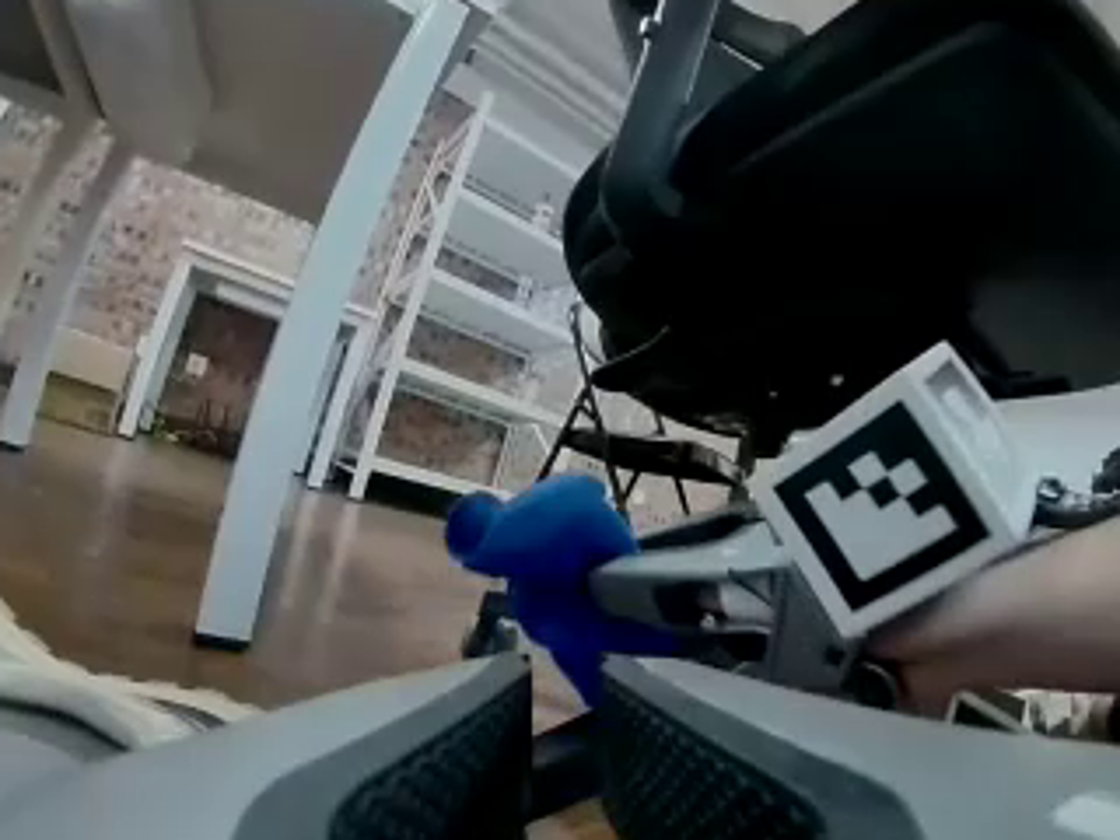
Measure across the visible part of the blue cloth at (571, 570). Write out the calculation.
Physical size ≈ 7.7 cm
Endpoints: (518, 620), (623, 523)
Size in pixels = √((623 - 518)² + (620 - 523)²) = 143 px
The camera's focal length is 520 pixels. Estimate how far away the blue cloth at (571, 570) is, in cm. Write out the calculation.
Distance from the camera = focal length × physical size / size in pixels = 520 × 7.7 / 143 = 28.0 cm
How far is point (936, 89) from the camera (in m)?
0.202
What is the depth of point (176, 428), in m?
2.123
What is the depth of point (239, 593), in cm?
42.0
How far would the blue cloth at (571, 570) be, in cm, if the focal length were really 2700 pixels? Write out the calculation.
Distance from the camera = focal length × physical size / size in pixels = 2700 × 7.7 / 143 = 145.4 cm
